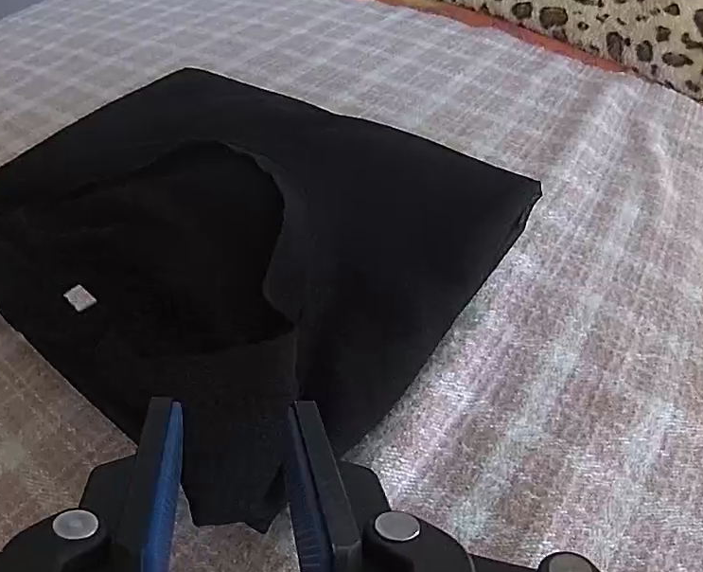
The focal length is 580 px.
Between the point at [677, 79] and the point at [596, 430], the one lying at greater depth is the point at [677, 79].
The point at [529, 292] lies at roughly 9.8 inches from the camera.
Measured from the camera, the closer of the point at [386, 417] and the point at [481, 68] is the point at [386, 417].
